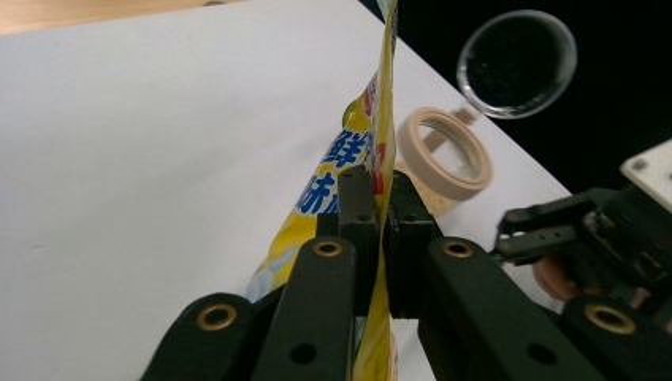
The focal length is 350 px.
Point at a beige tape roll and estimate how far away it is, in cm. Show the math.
Location: (458, 188)
Edge pixels: (408, 117), (481, 190)
Apparent size = sqrt((481 - 408)^2 + (190 - 117)^2) = 103 px
Real size: about 7.5 cm
Depth = focal length * real size / apparent size = 350 * 7.5 / 103 = 25.5 cm
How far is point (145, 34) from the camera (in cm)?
31.1
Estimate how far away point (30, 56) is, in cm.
25.1
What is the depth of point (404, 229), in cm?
8.0
